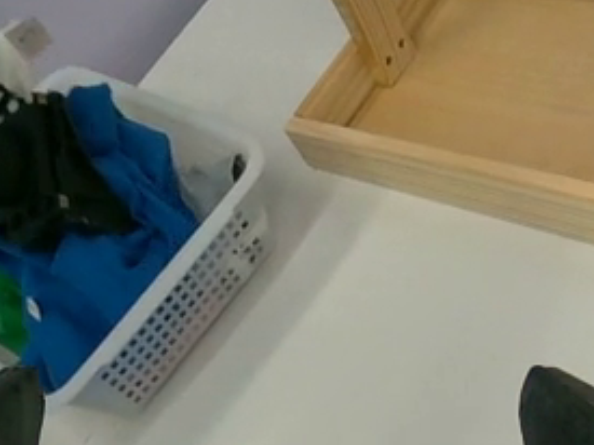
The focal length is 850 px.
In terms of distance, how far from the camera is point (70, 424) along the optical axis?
70.7 cm

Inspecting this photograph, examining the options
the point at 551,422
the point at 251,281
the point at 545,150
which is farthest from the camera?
the point at 251,281

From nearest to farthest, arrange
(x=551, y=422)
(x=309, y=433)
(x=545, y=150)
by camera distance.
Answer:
(x=551, y=422), (x=309, y=433), (x=545, y=150)

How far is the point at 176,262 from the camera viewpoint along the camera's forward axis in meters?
0.604

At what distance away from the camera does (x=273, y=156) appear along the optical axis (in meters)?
0.793

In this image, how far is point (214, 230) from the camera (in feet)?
2.004

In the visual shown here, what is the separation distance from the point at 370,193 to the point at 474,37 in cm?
17.4

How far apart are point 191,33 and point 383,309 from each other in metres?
0.492

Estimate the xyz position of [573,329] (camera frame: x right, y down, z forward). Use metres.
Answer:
(0.181, 0.070, 0.550)

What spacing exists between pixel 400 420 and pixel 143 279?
0.686ft

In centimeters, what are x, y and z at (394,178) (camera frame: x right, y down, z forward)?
(7.8, -3.5, 68.2)

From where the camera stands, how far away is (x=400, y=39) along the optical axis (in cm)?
76.1

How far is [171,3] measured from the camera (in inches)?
41.01

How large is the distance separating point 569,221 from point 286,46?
40.6 centimetres

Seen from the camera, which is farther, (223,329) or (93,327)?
(223,329)

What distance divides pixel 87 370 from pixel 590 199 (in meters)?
0.356

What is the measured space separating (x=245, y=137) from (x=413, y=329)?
194 mm

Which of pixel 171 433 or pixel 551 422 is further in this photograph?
pixel 171 433

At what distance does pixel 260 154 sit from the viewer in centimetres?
63.6

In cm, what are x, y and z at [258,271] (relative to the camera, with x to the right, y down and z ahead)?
(-3.3, 4.1, 71.2)

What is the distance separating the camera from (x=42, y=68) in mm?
942

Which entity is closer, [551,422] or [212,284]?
[551,422]

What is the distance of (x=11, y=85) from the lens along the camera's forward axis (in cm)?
57.9
